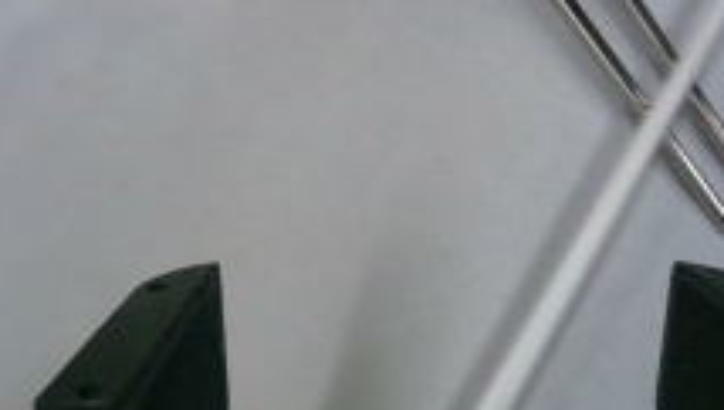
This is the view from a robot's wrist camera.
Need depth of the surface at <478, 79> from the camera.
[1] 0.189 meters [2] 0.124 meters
[1]
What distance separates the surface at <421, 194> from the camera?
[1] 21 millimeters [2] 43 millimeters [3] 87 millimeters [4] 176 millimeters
[4]
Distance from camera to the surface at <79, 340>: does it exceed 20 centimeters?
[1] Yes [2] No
[2]
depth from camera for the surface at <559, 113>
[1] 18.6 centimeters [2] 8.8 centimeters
[1]
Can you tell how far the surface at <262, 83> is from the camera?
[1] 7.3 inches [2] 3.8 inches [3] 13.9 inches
[1]
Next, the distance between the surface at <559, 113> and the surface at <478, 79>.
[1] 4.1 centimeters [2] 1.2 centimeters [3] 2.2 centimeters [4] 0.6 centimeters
[3]
